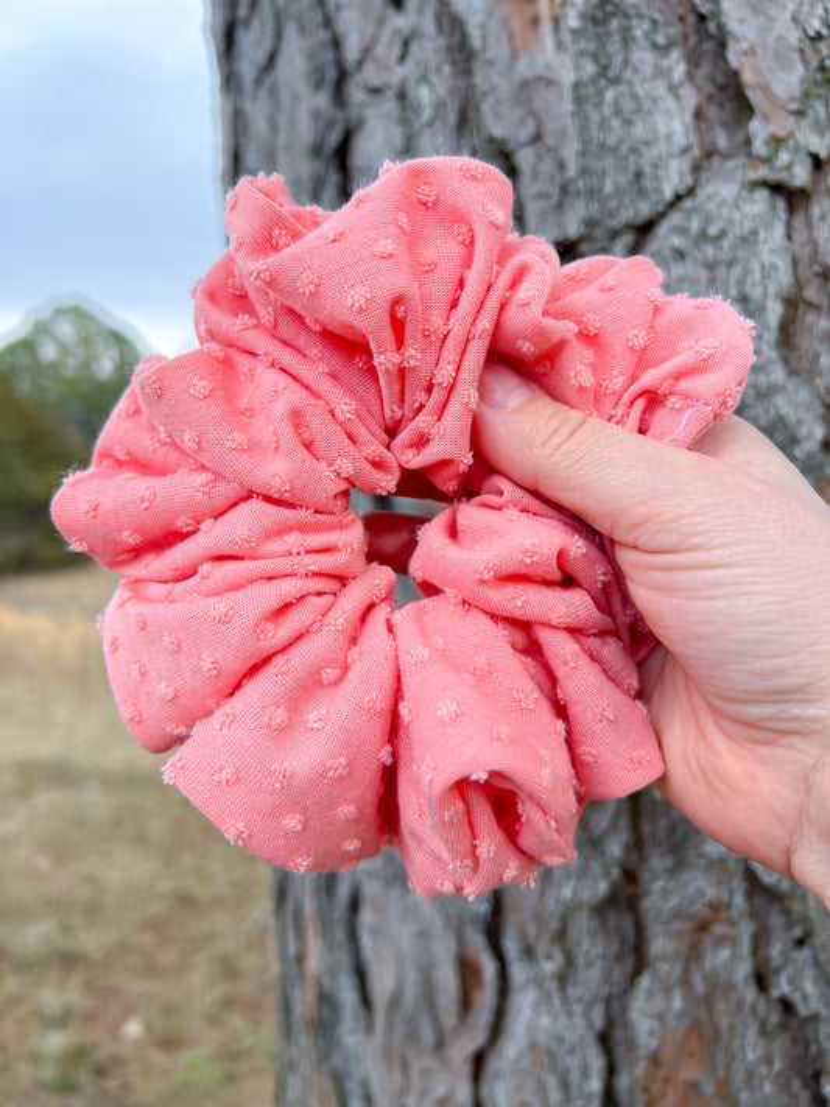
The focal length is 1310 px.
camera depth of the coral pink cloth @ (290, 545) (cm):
27.9
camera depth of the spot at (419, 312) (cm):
27.1
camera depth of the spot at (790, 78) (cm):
34.6
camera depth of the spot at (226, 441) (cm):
27.6
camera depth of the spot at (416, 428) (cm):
28.0
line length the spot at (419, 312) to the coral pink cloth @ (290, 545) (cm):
5.6
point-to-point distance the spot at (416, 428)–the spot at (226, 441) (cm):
4.0
